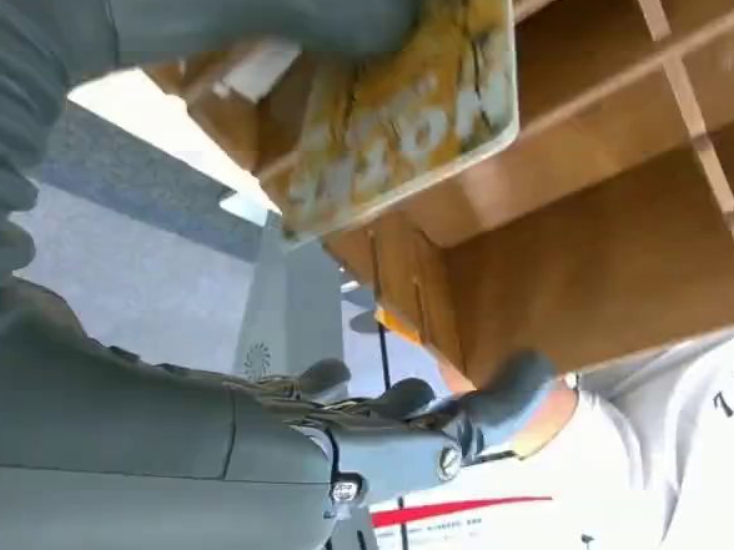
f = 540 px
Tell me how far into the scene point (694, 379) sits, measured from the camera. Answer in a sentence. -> The range from the camera to point (694, 379) is 618 millimetres.
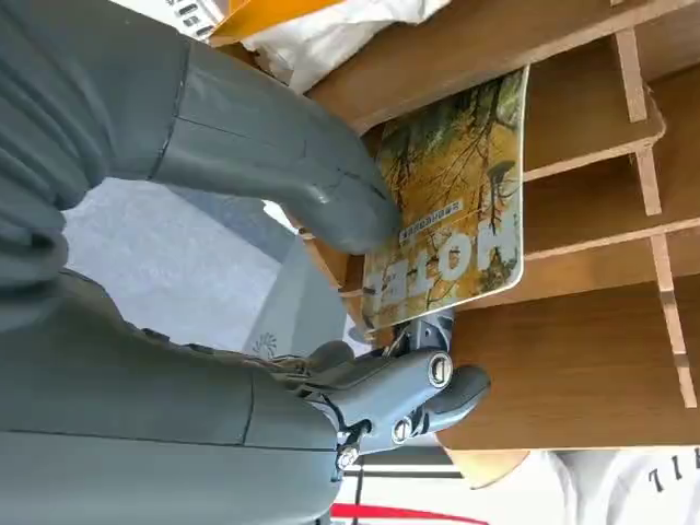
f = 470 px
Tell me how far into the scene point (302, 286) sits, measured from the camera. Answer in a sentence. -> The range from the camera to point (302, 286) is 1349 millimetres.
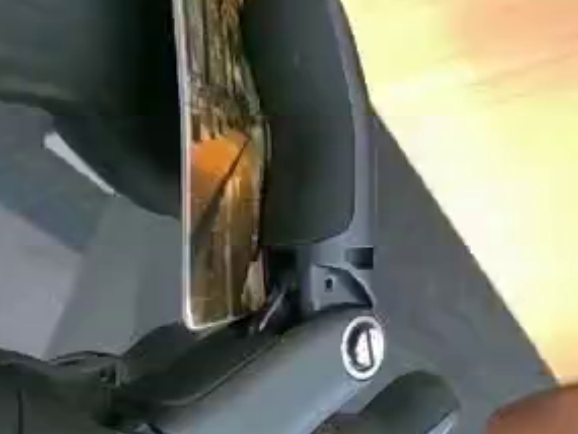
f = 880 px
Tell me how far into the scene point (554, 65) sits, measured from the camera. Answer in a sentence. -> The range from the camera to point (554, 65) is 304 millimetres.
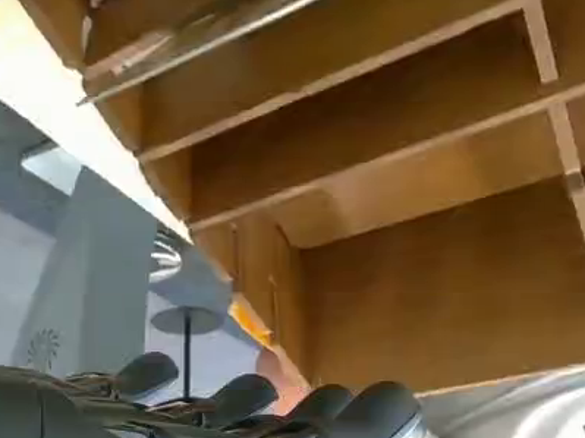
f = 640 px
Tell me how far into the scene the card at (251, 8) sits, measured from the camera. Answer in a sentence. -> The range from the camera to the card at (251, 8) is 129 millimetres.
